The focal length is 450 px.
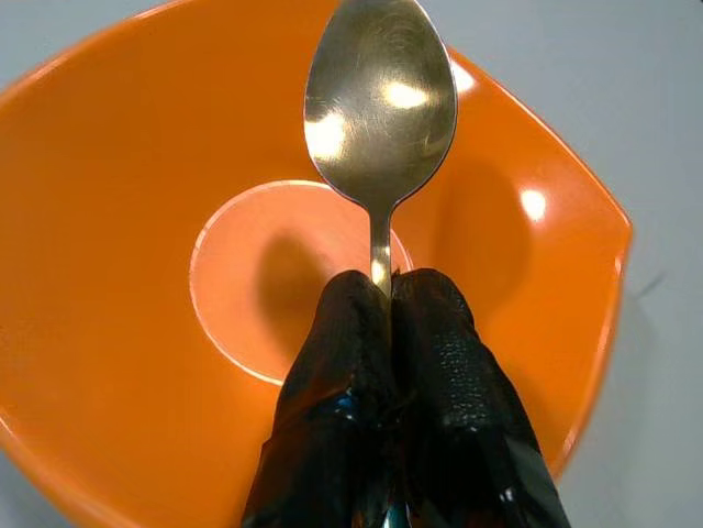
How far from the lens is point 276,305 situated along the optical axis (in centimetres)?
16.9

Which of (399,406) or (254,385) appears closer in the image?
(399,406)

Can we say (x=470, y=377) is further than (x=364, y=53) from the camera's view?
No

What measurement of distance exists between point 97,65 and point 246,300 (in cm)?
8.9

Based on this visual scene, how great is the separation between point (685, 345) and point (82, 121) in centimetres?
26.3

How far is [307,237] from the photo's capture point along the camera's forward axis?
0.589 ft

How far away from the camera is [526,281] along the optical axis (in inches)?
6.11

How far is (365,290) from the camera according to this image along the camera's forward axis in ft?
0.286

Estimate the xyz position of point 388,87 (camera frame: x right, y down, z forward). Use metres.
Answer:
(0.009, -0.044, 0.114)

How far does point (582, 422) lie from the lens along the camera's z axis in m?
0.124

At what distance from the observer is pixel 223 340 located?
0.525ft

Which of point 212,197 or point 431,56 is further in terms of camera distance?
point 212,197

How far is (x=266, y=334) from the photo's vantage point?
16.4 cm

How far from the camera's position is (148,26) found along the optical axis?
0.446ft

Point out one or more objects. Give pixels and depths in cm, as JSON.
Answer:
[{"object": "gold-toned metal spoon", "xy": [379, 110], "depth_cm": 11.5}]

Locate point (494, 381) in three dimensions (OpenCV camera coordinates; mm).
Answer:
(21, 18, 65)

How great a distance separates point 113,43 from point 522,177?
142 millimetres

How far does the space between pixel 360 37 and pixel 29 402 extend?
0.116 meters
